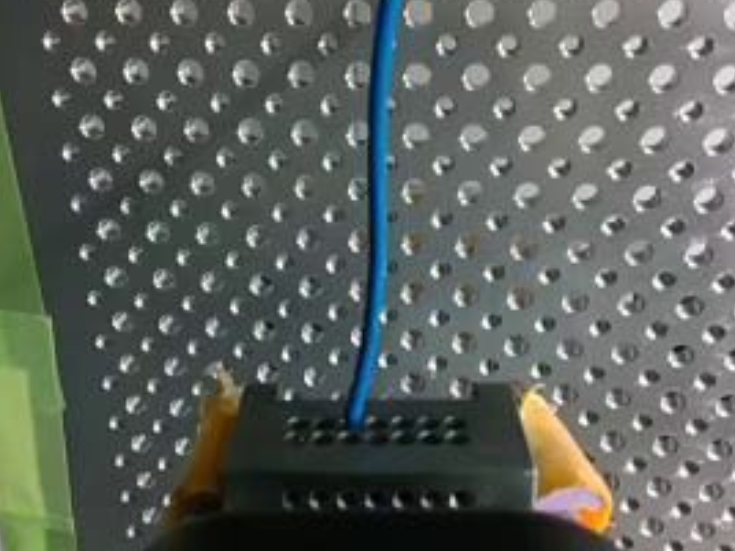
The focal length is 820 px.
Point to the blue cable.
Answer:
(374, 206)

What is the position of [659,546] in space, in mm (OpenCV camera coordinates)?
(123, 114, 345)

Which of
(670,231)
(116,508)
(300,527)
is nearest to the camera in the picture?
(300,527)

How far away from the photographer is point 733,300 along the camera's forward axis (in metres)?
0.298

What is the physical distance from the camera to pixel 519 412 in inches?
4.71

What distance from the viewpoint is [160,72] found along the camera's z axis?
29.6cm

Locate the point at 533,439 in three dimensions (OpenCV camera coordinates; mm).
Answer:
(24, 24, 120)

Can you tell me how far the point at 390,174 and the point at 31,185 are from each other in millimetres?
140

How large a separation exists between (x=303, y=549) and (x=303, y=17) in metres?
0.233

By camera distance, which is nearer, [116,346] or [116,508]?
[116,346]

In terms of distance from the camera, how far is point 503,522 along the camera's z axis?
3.23 inches

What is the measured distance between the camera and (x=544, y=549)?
79 mm

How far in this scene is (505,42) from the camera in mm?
278

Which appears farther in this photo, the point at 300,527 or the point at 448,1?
the point at 448,1

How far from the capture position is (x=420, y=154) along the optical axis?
0.293m

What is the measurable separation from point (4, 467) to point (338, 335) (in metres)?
0.179

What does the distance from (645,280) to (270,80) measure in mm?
152

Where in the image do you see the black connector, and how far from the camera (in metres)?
(327, 475), 0.106 metres

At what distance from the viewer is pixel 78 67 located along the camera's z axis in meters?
0.300
